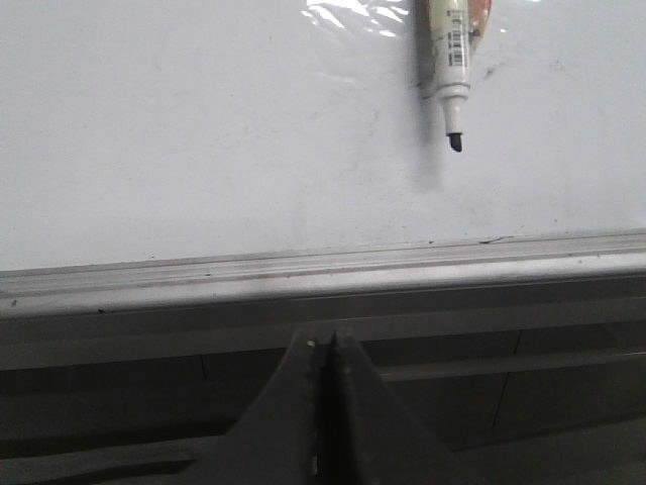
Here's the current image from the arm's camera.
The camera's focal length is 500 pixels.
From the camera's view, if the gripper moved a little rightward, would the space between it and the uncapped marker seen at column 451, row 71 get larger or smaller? smaller
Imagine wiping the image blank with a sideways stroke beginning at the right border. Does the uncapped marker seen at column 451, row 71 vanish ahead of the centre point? yes
